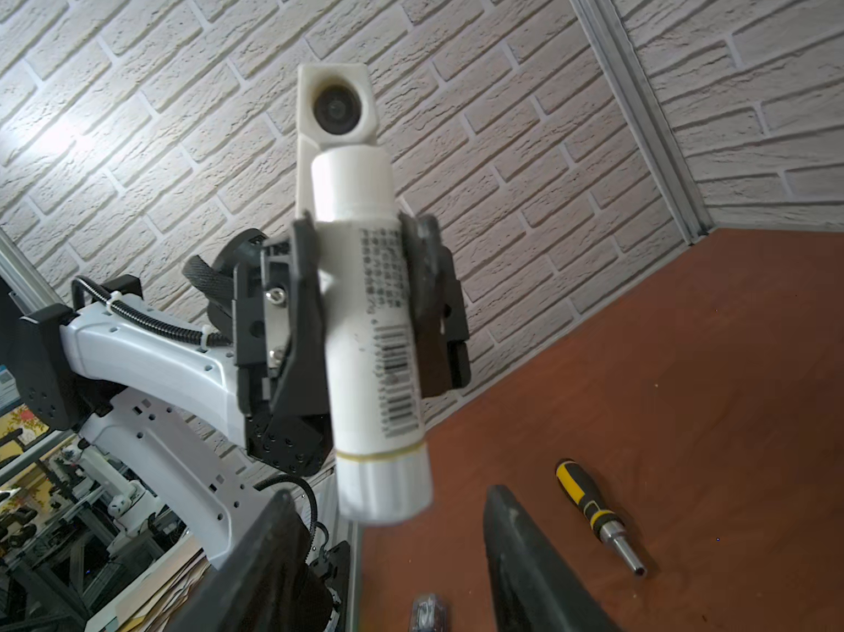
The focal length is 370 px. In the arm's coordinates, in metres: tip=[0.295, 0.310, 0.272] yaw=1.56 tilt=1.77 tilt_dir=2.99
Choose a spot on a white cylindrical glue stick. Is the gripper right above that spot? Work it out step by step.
White cylindrical glue stick: pixel (374, 340)
Going straight down, the gripper lands at: (385, 507)
Gap right in the picture: about 0.022 m, after correcting for the viewing angle (in raw pixels, the point is left of the landing spot)
Gap up in the picture: about 0.006 m
Picture right, in the arm's axes = (cos(yaw), sin(yaw)) = (cos(1.56), sin(1.56)) = (0.011, 1.000)
Picture up, in the arm's axes = (-sin(yaw), cos(yaw)) = (-1.000, 0.011)
Move = gap right * picture right + gap up * picture up = 0.022 * (0.011, 1.000) + 0.006 * (-1.000, 0.011) = (-0.006, 0.022) m
New position = tip + move = (0.295, 0.310) + (-0.006, 0.022) = (0.289, 0.332) m
Distance to move = sqrt((-0.006)^2 + 0.022^2) = 0.023 m
Lined up (within 0.02 m)? 0.023 >= 0.02, so no
